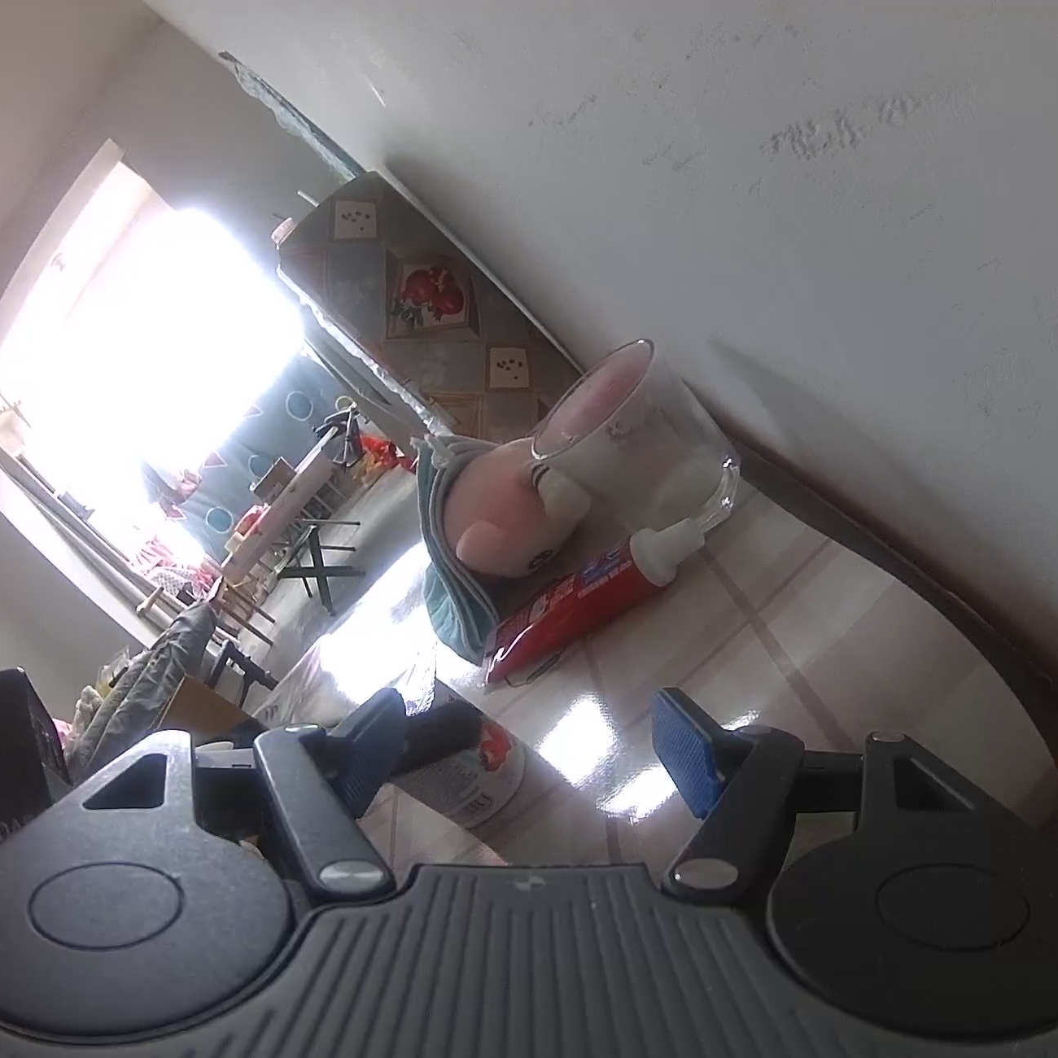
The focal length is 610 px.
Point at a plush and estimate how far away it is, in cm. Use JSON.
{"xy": [509, 509], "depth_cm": 31.3}
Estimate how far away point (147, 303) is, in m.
2.870
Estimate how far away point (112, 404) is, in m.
3.063
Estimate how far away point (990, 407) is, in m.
0.093
